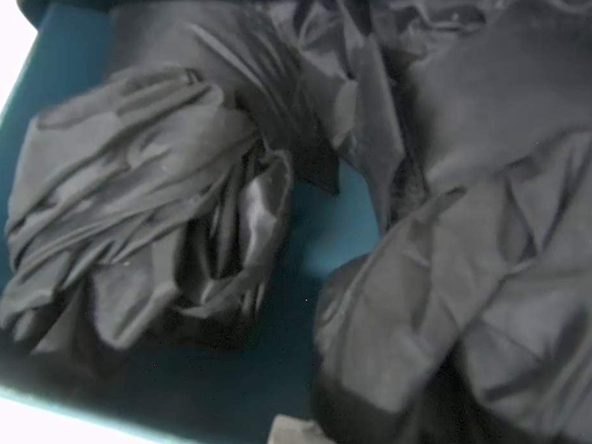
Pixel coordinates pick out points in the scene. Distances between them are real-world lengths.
straight-line distance the spot at pixel column 181, row 139 to the spot at pixel column 18, row 423 - 32.3 cm
measured depth of the spot at pixel column 173, row 138 - 10.7 cm
closest to lens, the spot at pixel column 151, row 103 or the spot at pixel column 61, row 33 - the spot at pixel column 151, row 103
sensor-to-spot at pixel column 181, row 139 distance - 10.7 cm
distance from camera to the spot at pixel column 56, row 144 - 10.4 cm
